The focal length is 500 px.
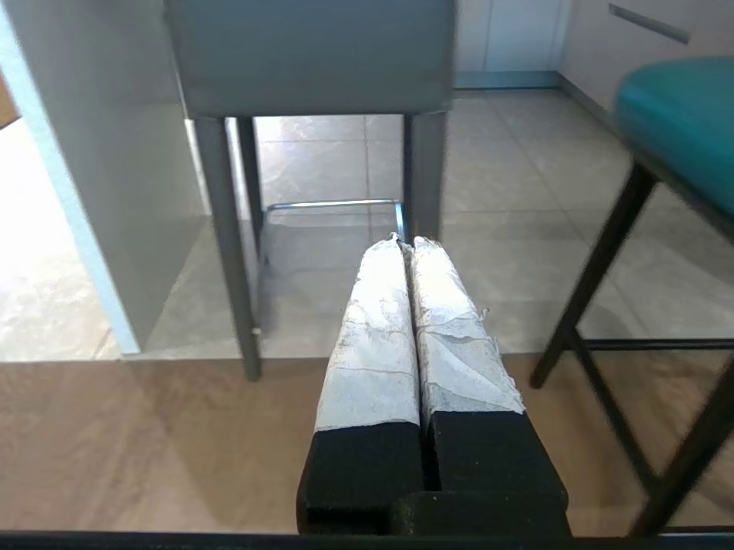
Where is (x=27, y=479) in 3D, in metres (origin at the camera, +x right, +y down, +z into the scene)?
(-0.594, 0.358, 0.844)

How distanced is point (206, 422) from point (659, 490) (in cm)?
74.4

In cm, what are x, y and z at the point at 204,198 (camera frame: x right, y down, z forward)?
(-50.9, -23.8, 153.8)

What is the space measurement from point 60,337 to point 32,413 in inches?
8.51

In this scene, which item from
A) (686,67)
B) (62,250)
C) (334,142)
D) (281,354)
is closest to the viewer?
(686,67)

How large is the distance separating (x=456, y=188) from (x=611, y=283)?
62.4cm

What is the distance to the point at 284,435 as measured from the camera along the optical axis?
91.7cm

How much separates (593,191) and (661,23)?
59.4 centimetres

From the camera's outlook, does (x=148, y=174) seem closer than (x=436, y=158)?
No

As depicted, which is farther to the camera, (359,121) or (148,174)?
(359,121)

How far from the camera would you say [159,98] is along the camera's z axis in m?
1.206

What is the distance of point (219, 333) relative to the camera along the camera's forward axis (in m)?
1.131

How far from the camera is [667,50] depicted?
5.323 feet

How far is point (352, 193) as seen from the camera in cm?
169.5

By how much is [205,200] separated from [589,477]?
126.5 centimetres

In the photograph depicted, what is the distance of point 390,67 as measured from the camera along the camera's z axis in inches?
26.90

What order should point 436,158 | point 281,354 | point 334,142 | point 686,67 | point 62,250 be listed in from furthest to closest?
point 334,142 → point 62,250 → point 281,354 → point 436,158 → point 686,67

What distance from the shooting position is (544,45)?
8.013 ft

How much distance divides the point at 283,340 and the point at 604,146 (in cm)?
155.9

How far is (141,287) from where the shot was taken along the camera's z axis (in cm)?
108.3

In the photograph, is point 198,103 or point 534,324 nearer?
point 198,103

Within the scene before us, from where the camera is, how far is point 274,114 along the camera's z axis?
28.23 inches

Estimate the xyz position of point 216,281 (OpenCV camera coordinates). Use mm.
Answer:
(-394, 16, 1287)
